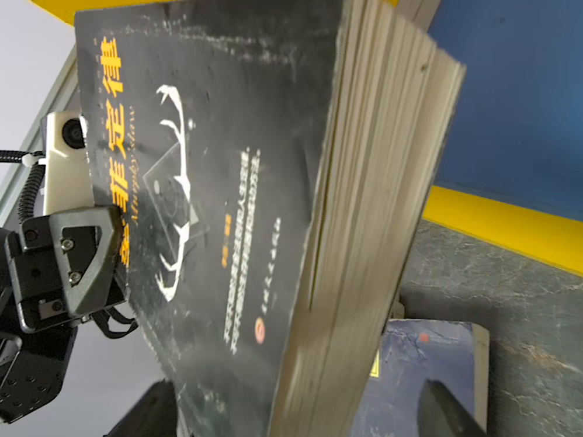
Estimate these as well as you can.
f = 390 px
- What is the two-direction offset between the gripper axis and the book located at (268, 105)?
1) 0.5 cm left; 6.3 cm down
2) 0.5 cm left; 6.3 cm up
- 2)
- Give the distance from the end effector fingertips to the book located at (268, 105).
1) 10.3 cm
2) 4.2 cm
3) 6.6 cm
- 3)
